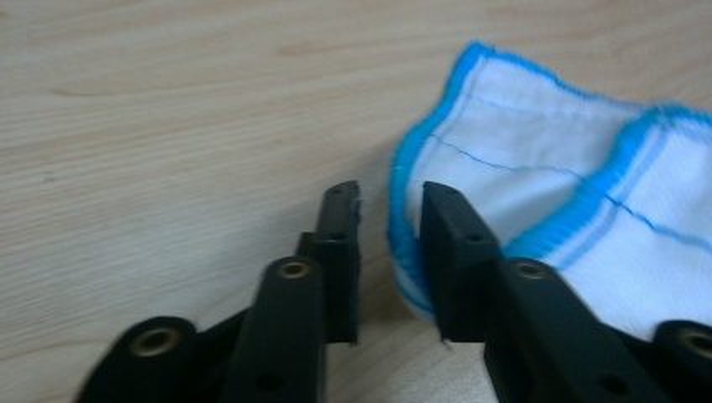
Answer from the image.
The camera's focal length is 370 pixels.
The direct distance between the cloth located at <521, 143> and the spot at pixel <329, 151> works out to 8.3 cm.
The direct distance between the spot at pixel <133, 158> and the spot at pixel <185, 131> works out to 2.1 cm.
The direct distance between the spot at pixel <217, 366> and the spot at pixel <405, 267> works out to 6.5 cm.
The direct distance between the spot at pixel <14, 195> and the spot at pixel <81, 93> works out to 4.7 cm.
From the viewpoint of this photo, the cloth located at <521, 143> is 15.8 cm away.
